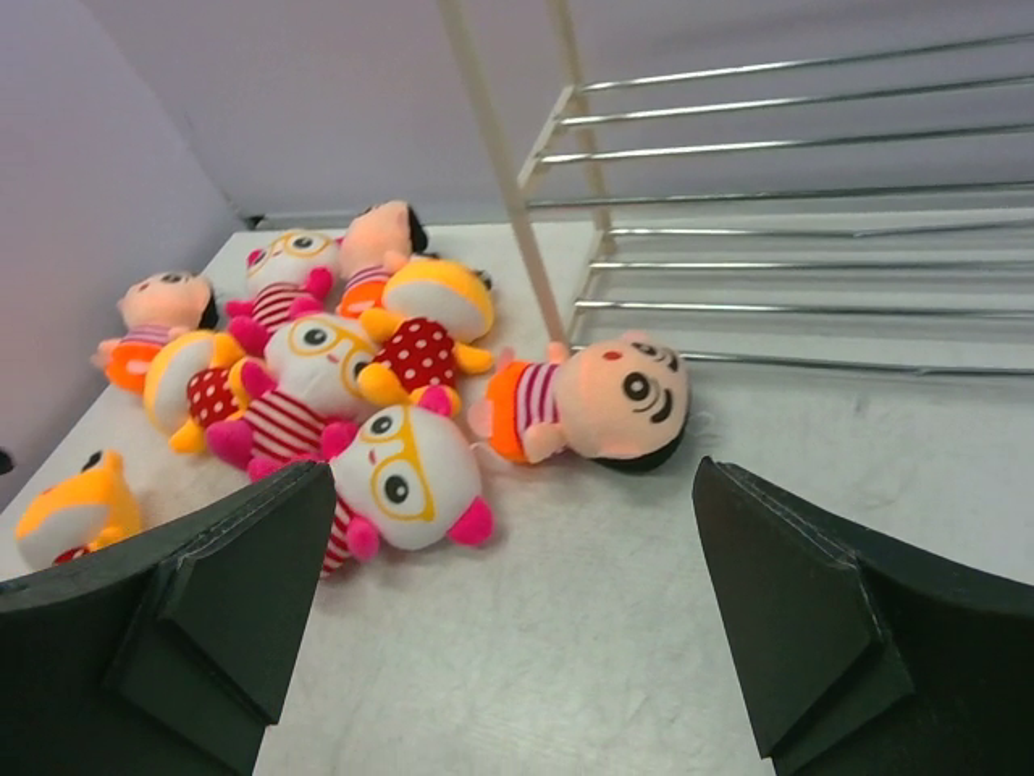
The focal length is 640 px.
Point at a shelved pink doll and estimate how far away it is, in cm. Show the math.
Location: (288, 270)
Endpoints: (229, 323), (337, 241)
Size in the image = √((337 − 229)² + (323 − 241)²) = 136 px
Actual size ≈ 16.3 cm
Distance = focal length × actual size / size in the image = 640 × 16.3 / 136 = 76.7 cm
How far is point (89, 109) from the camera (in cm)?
80.0
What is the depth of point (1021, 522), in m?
0.422
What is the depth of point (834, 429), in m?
0.503
